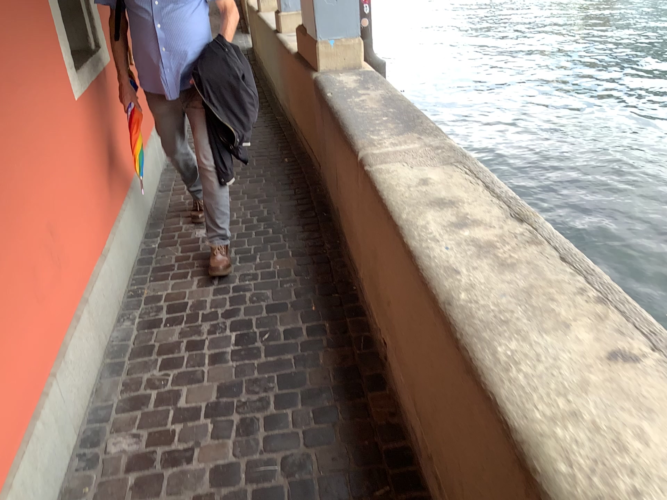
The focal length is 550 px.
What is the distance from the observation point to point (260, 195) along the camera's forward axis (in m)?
3.59

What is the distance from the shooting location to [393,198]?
5.90 feet

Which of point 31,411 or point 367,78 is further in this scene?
point 367,78

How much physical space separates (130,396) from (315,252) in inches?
47.0

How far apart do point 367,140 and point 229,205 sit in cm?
93

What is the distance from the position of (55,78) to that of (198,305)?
1078 mm

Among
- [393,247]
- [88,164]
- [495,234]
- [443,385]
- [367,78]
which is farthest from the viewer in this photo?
[367,78]

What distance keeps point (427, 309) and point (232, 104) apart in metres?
1.59

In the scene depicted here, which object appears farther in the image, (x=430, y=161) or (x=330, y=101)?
(x=330, y=101)

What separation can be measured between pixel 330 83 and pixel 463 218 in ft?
5.95

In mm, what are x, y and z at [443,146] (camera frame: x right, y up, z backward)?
(455, 413, -2188)

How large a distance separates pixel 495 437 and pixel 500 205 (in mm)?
856

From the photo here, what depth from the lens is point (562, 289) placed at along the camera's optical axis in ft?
4.22

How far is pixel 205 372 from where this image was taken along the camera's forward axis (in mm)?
2088

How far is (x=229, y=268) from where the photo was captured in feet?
9.06

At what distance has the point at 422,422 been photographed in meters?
1.61

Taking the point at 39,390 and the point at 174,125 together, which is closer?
the point at 39,390

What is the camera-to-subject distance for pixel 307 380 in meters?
2.02

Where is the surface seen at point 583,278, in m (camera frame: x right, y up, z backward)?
(0.61, -0.07, -1.33)

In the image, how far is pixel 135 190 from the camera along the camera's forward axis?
10.3 ft

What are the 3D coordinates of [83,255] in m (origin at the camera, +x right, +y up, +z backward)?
(-0.95, -0.02, -2.16)

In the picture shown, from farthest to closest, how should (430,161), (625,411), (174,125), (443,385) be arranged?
(174,125)
(430,161)
(443,385)
(625,411)

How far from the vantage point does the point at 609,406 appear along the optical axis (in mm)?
967
